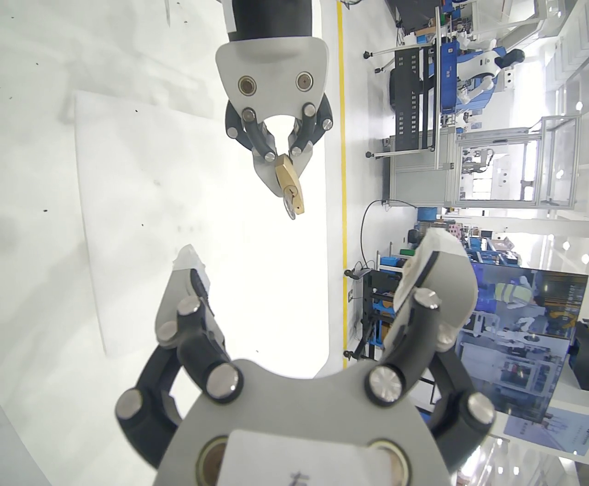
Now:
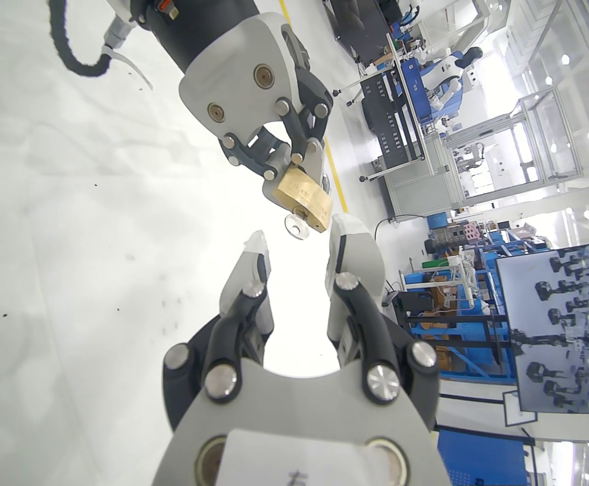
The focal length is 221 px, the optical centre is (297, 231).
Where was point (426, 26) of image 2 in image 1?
[479, 9]
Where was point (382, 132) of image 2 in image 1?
[401, 111]
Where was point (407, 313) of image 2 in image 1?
[374, 289]
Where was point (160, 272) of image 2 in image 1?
[180, 201]
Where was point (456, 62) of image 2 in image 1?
[496, 60]
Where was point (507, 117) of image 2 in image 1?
[526, 131]
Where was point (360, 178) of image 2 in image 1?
[367, 154]
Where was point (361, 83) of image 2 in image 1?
[396, 52]
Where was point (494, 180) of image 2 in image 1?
[493, 189]
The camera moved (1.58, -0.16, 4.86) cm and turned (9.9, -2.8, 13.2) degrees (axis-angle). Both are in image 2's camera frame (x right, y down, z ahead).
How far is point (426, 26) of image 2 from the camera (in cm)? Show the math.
In image 1: (479, 9)
Lens distortion: too large to triangulate
Depth by eye ≈ 416.0 cm
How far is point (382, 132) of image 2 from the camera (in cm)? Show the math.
In image 1: (401, 111)
Lens distortion: small
With the camera's turn undone = (401, 111) rotated by (-9.9, 2.8, -13.2) degrees = (381, 135)
Parallax in y = 135 − 132 = 3 px, too small to triangulate
Depth by eye ≈ 262.6 cm
